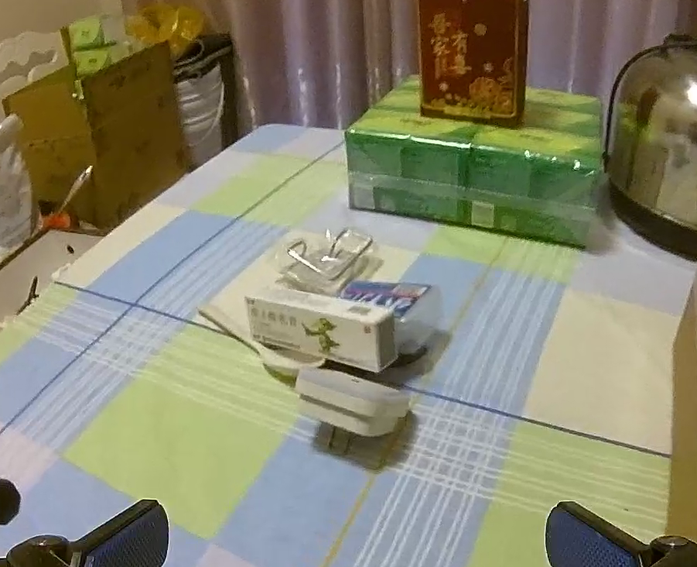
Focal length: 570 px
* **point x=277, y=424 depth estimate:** 40 cm
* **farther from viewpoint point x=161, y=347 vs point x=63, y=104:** Point x=63, y=104
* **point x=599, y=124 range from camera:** 60 cm
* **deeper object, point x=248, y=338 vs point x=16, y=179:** Point x=16, y=179
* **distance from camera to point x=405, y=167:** 58 cm
